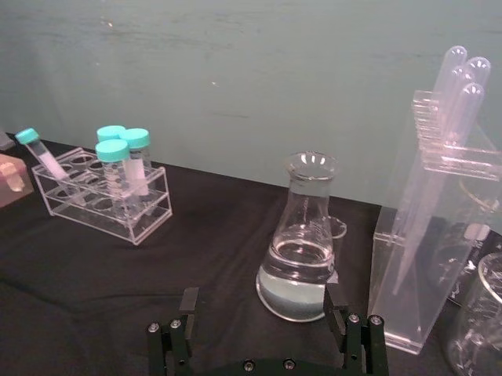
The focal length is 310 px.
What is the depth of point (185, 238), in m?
0.40
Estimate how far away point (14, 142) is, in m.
0.63
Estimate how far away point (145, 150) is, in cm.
38.0
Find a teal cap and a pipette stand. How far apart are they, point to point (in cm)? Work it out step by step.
Teal cap: pixel (110, 150), depth: about 33.5 cm
Pipette stand: pixel (424, 238), depth: about 22.1 cm
Offset across the image: about 28.8 cm
Depth offset = 33.5 - 22.1 = 11.4 cm
Distance = sqrt(offset across the image^2 + depth offset^2) = sqrt(28.8^2 + 11.4^2) = 31.0 cm
